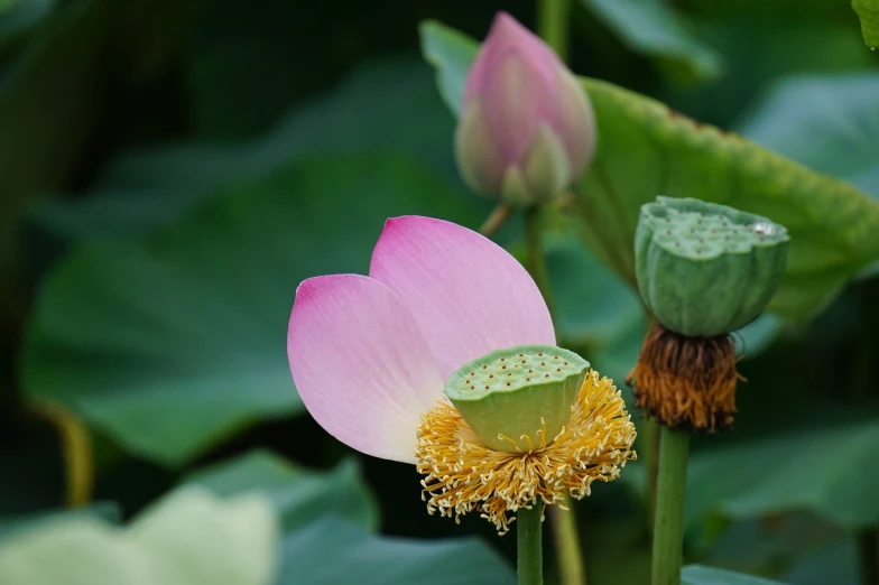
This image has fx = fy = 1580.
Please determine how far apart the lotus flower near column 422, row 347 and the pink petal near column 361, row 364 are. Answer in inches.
~0.9 in
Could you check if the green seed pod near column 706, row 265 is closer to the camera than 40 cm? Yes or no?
No
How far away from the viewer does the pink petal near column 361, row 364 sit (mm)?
Estimated at 542 mm.
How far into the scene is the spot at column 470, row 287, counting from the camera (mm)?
I'd estimate 551 mm.
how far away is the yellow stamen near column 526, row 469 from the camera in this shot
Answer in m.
About 0.524 m.
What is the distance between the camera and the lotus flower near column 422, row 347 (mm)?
Close to 550 mm.
